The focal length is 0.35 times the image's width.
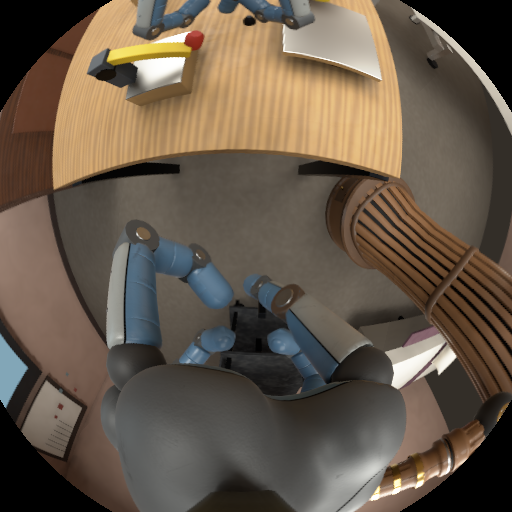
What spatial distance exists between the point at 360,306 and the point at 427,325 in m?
0.83

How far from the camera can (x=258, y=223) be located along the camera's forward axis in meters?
1.12

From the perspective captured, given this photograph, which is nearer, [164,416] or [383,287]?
[164,416]

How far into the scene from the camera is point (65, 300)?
1208 millimetres

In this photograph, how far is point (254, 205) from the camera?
106.7 centimetres

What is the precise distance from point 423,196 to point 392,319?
1.39 metres

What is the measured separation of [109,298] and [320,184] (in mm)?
1151

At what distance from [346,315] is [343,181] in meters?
1.21

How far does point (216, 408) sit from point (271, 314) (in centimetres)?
131.3

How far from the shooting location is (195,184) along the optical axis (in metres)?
1.01

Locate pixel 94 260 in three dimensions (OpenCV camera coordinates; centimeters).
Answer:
(-163.3, 4.5, 126.1)

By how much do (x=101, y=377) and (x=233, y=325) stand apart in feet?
8.85

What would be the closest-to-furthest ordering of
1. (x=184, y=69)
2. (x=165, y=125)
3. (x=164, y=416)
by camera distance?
1. (x=164, y=416)
2. (x=184, y=69)
3. (x=165, y=125)

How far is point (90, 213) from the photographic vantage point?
1.06 metres

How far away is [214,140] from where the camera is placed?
0.792 ft

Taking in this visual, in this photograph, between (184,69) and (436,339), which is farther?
(436,339)

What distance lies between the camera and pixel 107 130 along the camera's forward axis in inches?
8.23

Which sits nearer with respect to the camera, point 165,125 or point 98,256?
point 165,125

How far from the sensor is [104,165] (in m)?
0.24

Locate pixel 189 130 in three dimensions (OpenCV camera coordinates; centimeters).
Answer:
(-11.2, -21.2, 23.1)

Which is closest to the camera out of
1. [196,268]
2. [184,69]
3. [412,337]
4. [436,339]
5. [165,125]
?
[196,268]

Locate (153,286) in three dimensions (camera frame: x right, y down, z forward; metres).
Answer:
(-0.043, 0.013, 0.066)

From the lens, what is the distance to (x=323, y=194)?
102.4 cm
